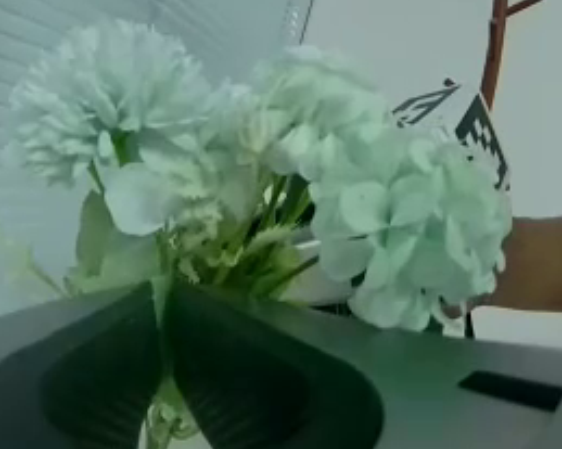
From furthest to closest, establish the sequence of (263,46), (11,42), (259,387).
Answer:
(263,46)
(11,42)
(259,387)

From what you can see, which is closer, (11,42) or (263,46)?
(11,42)

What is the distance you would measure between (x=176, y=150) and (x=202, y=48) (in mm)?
476

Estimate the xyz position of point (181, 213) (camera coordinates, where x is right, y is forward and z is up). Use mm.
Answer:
(-34, 111, 3)

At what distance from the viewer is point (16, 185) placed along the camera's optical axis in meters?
0.282

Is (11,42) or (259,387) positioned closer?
(259,387)

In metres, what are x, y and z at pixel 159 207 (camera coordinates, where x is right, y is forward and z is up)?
(-0.041, 0.108, 0.005)

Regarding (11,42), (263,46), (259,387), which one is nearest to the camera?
(259,387)

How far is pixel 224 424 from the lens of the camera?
0.096 meters

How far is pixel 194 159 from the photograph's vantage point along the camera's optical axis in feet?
0.356

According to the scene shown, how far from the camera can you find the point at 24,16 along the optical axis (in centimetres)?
19.8

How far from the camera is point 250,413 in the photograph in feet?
0.282

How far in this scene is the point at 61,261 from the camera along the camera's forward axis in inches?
15.80

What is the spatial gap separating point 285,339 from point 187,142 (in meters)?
0.069

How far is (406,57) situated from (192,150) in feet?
3.061

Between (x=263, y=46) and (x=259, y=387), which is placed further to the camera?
(x=263, y=46)

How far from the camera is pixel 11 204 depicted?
0.287 m

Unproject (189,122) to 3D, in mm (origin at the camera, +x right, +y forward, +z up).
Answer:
(-30, 104, 34)

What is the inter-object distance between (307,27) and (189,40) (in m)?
0.538

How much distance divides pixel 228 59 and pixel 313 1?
45.6cm

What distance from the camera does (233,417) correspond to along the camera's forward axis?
0.093 m

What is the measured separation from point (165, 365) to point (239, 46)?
0.631 metres

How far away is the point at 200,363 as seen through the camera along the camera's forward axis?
99 mm
